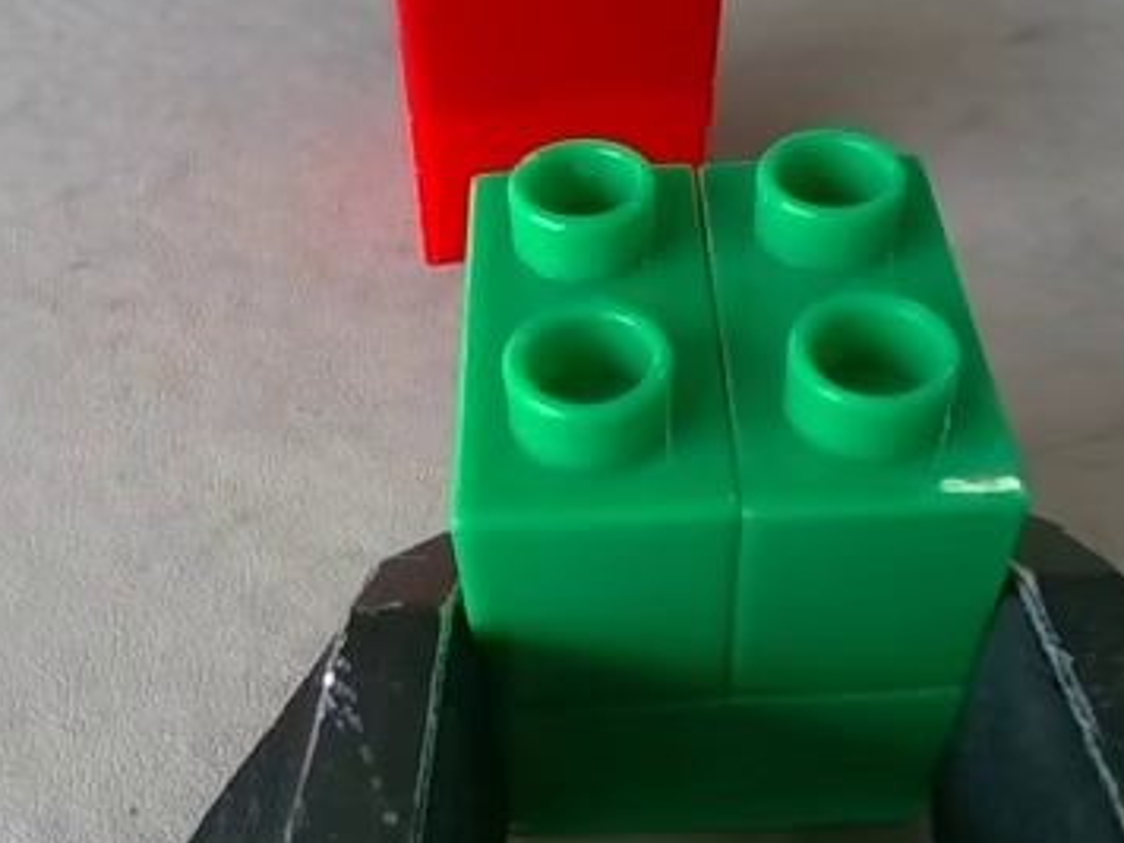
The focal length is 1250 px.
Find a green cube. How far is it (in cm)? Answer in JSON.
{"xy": [595, 481], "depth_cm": 7.3}
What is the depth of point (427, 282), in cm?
13.5
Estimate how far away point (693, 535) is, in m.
0.073
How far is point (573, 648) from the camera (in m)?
0.081
